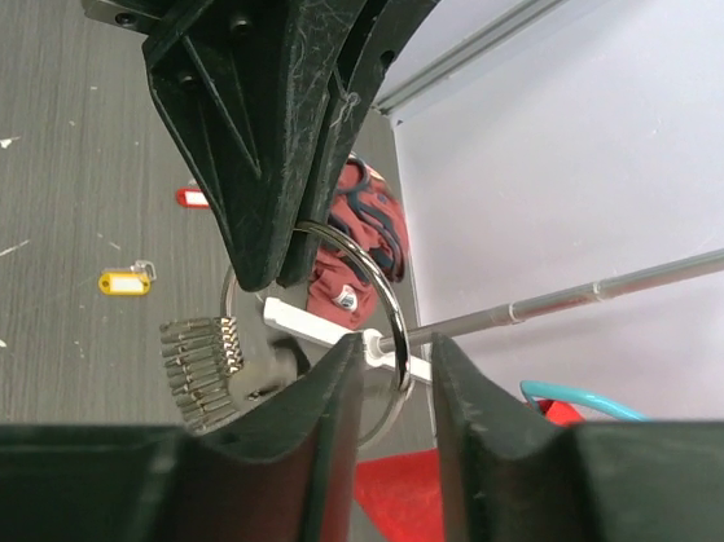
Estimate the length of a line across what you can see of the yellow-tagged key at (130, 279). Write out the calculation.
Actual size ≈ 5.6 cm
Edges: (99, 289), (154, 273)
Size in the image = √((154 − 99)² + (289 − 273)²) = 57 px
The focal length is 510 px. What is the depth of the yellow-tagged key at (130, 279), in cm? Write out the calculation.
Distance from the camera = focal length × actual size ÷ size in the image = 510 × 5.6 ÷ 57 = 50.1 cm
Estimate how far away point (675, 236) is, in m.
0.678
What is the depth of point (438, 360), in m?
0.120
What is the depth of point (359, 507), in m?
0.661
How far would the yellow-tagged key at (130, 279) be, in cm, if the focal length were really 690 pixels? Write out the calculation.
Distance from the camera = focal length × actual size ÷ size in the image = 690 × 5.6 ÷ 57 = 67.8 cm
